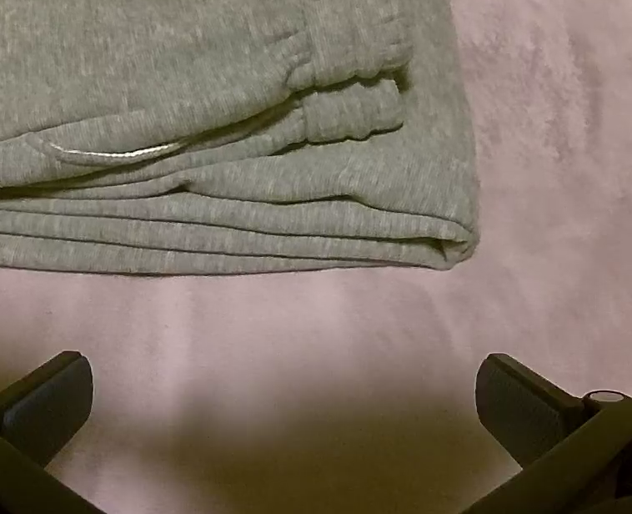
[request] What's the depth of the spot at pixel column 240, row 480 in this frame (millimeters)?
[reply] About 262 millimeters
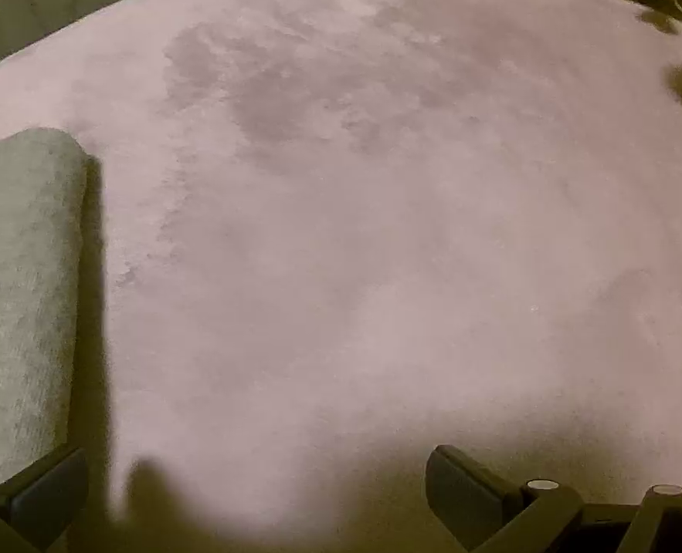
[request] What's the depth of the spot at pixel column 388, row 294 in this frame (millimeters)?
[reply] About 216 millimeters
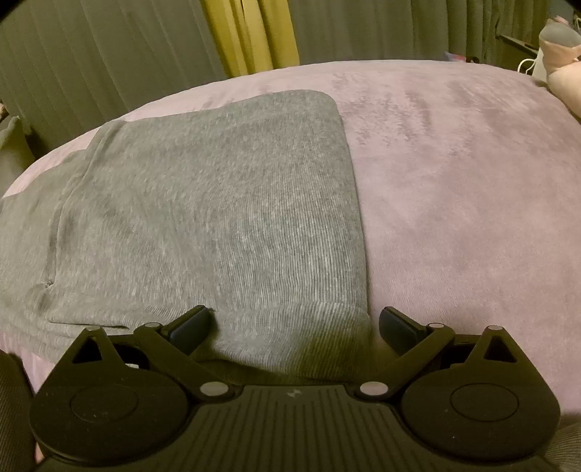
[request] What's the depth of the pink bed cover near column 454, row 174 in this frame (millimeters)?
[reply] About 198 millimeters
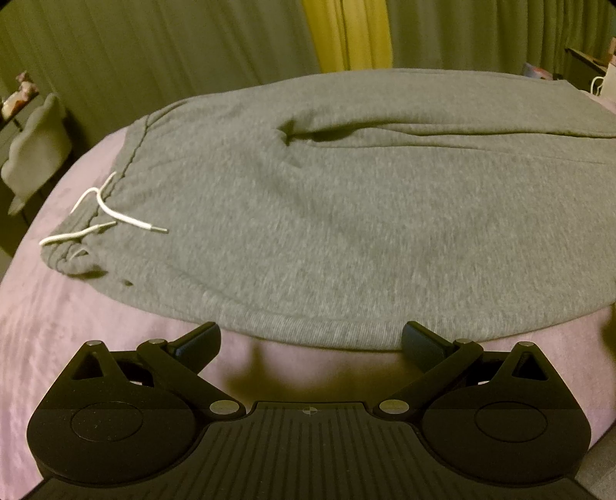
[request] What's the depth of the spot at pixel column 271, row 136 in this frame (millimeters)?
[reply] About 280 millimeters
